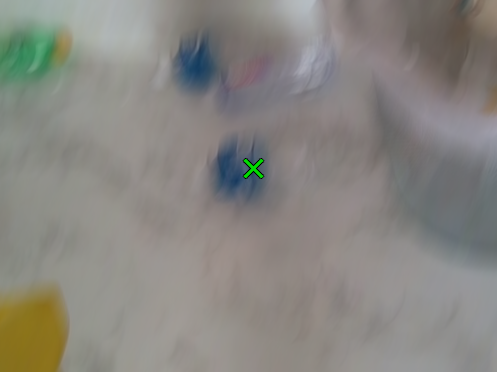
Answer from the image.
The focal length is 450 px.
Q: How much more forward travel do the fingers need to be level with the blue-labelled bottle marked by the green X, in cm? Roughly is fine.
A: Approx. 40 centimeters.
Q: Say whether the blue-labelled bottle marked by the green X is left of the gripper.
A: Yes.
